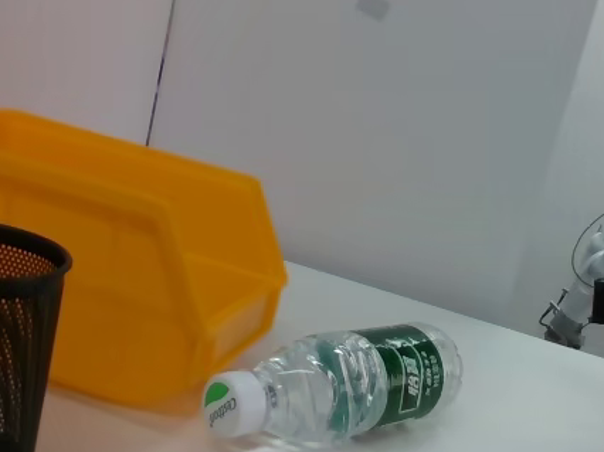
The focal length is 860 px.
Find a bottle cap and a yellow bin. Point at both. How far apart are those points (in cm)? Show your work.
Bottle cap: pixel (236, 404), depth: about 42.1 cm
Yellow bin: pixel (175, 281), depth: about 43.5 cm
Difference in the image plane: about 6.8 cm
Depth difference = 43.5 - 42.1 = 1.4 cm
Straight-line distance = sqrt(difference in the image plane^2 + depth difference^2) = sqrt(6.8^2 + 1.4^2) = 6.9 cm
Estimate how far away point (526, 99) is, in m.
0.81
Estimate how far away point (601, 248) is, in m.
1.93
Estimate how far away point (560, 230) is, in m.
2.41
